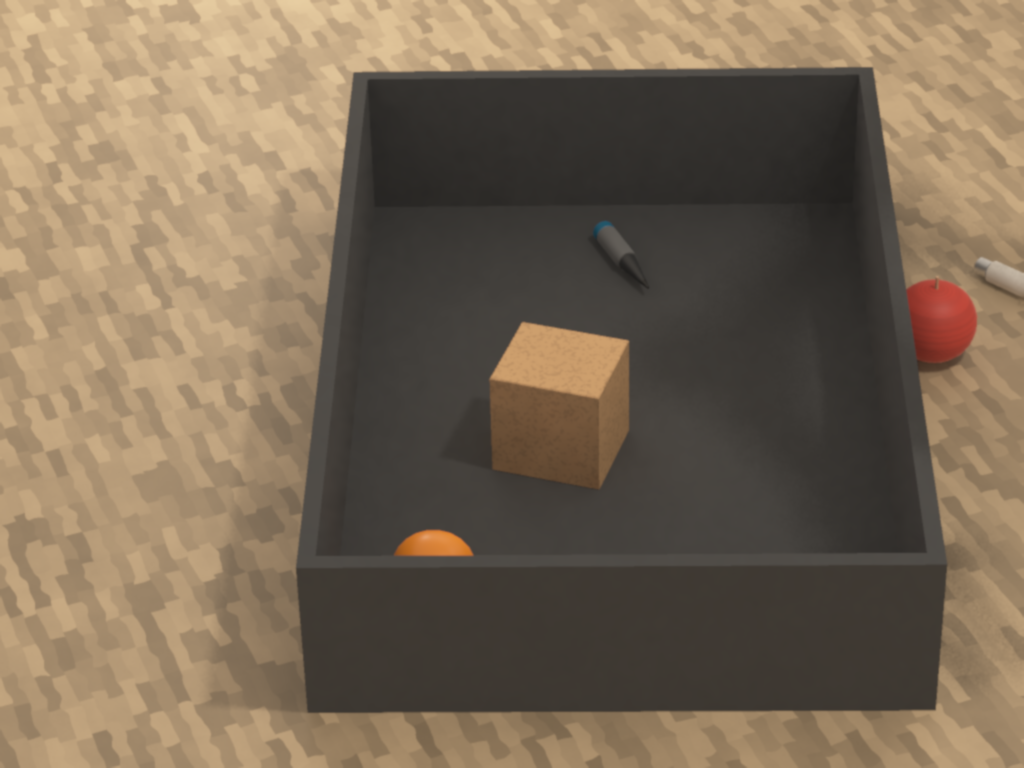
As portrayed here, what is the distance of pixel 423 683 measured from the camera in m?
1.965

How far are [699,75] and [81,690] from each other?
2.338 ft

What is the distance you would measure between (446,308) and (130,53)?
1.590 ft

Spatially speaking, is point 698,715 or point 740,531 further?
point 740,531

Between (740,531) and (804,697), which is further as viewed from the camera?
(740,531)

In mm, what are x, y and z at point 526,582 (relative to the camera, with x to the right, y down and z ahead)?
(9, 122, 1914)

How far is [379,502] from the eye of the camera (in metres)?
2.150

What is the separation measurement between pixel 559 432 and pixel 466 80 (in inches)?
14.56

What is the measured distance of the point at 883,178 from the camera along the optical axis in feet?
7.399

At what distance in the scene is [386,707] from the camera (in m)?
1.977

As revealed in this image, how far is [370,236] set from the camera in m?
2.406

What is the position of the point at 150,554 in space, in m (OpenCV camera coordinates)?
(-0.246, 0.116, 2.114)

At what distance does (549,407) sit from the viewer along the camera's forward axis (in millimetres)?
2127

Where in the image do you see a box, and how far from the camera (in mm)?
[560,405], 2123 mm

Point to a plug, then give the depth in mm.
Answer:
(1001, 275), 2339 mm

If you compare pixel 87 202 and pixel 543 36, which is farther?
pixel 543 36

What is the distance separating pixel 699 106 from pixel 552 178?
13.1 cm

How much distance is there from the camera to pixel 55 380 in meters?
2.280

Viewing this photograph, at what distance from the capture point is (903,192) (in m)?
2.461
